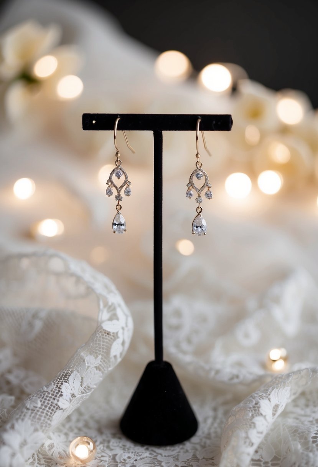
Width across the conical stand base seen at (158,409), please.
35 millimetres

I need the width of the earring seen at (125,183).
9 millimetres

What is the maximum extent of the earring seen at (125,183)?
46 millimetres

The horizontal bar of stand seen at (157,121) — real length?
59 millimetres

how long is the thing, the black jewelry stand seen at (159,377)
140 millimetres

